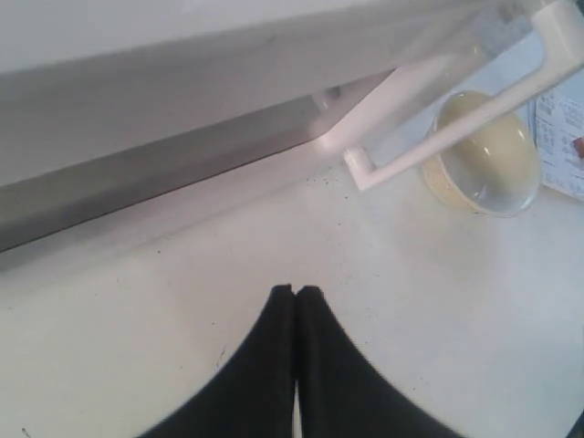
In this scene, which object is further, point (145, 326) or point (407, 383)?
point (407, 383)

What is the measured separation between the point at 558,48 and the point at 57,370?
336mm

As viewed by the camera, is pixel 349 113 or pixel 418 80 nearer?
pixel 418 80

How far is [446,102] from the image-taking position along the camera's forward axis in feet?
1.37

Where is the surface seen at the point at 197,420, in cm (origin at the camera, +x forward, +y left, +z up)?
(6.2, 1.3, -3.0)

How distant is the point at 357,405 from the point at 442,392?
36.2cm

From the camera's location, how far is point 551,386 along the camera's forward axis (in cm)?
42.3

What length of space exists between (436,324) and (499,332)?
0.07 m

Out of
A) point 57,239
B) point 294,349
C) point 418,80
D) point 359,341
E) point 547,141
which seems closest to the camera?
point 294,349

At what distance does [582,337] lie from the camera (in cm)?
45.8

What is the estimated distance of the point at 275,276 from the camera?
0.36 meters

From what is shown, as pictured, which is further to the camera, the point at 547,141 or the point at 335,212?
the point at 547,141

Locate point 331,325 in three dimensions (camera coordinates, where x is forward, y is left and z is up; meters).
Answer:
(0.094, -0.009, -0.026)

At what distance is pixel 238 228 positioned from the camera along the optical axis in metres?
0.37

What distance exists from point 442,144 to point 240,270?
0.18 meters

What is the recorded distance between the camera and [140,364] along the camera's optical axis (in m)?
0.31

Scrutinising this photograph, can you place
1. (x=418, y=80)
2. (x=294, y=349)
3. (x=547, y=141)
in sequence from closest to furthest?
(x=294, y=349)
(x=418, y=80)
(x=547, y=141)

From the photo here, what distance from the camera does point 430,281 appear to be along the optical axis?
16.44 inches

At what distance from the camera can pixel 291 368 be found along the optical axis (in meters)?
0.09

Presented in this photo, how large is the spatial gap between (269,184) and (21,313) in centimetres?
20.3

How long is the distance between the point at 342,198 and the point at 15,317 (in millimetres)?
267

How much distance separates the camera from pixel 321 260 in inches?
15.16

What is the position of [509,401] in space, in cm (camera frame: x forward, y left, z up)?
(40.1, -19.4, -17.9)
